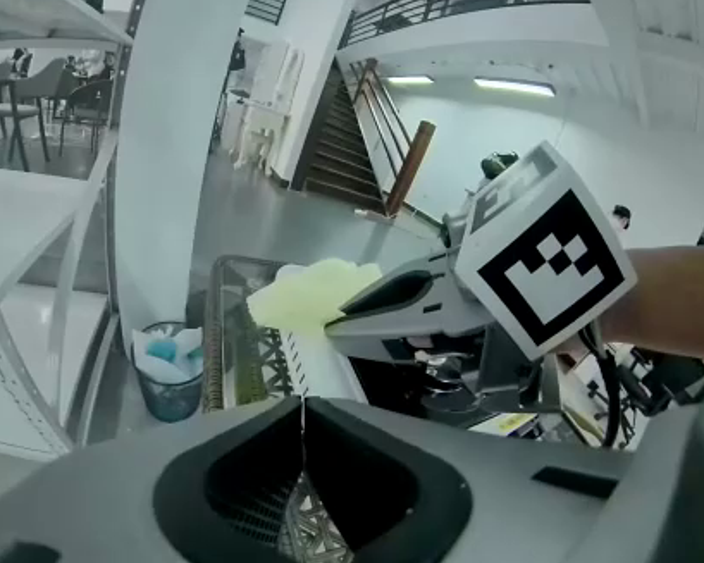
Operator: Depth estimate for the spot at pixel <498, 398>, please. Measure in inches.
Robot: around 6.3 inches
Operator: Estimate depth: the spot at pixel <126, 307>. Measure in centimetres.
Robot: around 61.4 centimetres
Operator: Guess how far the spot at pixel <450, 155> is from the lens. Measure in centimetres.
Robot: around 395.5 centimetres
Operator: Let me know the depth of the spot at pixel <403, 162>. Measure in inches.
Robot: around 128.8 inches
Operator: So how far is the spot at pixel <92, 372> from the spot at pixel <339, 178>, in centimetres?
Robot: around 323.5 centimetres
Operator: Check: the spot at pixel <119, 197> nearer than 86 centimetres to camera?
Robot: yes
